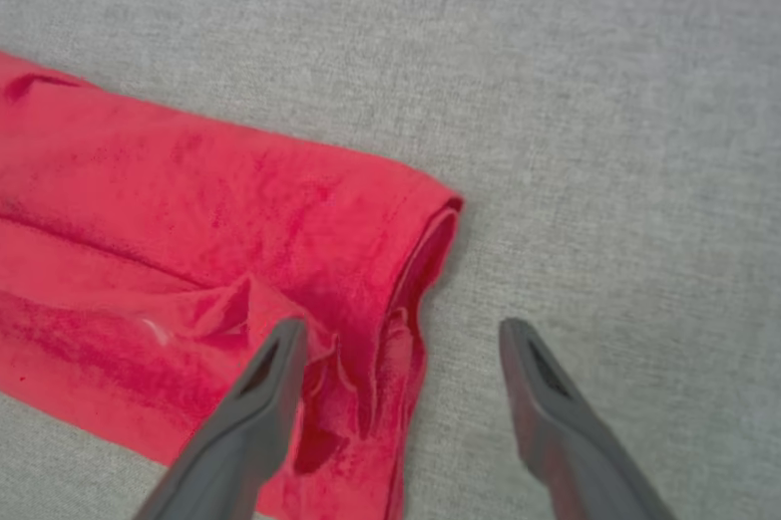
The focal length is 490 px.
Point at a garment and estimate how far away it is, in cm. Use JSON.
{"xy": [90, 241], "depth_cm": 18.0}
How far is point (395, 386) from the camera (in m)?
0.150
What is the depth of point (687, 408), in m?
0.135
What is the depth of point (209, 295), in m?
0.159
